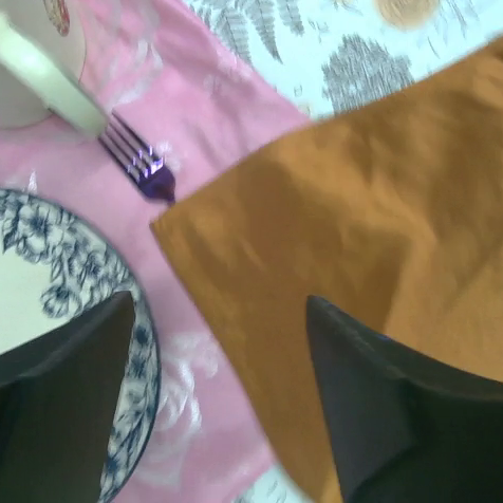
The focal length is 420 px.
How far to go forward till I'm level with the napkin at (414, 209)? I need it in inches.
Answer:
3.8 in more.
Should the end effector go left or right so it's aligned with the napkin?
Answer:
Pretty sure it's right.
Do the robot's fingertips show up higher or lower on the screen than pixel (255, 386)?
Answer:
In the picture, the robot's fingertips appear higher than pixel (255, 386).
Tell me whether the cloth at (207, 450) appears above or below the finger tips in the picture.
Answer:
The cloth at (207, 450) appears below the finger tips in the picture.
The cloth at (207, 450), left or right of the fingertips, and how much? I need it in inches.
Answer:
Best guess: 0.3 in to the left.
